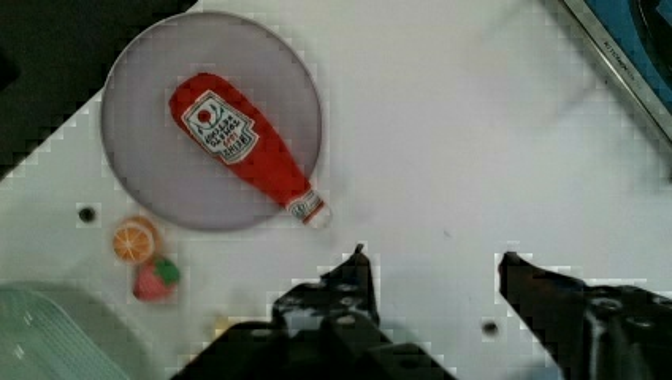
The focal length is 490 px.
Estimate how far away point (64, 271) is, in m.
0.530
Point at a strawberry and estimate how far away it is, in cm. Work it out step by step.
Pixel: (154, 279)
Endpoints: (156, 258), (156, 300)
Size in pixels = 300 - 258 = 42 px
Actual size ≈ 4.5 cm
Depth = focal length · actual size / size in pixels = 490 · 4.5 / 42 = 52.5 cm
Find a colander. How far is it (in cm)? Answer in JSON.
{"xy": [48, 333], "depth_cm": 51.6}
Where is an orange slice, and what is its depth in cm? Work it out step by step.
Pixel: (132, 239)
Endpoints: (119, 257), (151, 225)
Size in pixels = √((151 - 119)² + (257 - 225)²) = 45 px
Actual size ≈ 4.7 cm
Depth = focal length · actual size / size in pixels = 490 · 4.7 / 45 = 51.2 cm
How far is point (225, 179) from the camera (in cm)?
53.4
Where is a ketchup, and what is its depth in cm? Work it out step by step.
Pixel: (241, 149)
Endpoints: (184, 84), (325, 225)
Size in pixels = √((325 - 184)² + (225 - 84)²) = 199 px
Actual size ≈ 20.8 cm
Depth = focal length · actual size / size in pixels = 490 · 20.8 / 199 = 51.2 cm
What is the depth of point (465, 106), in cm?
53.8
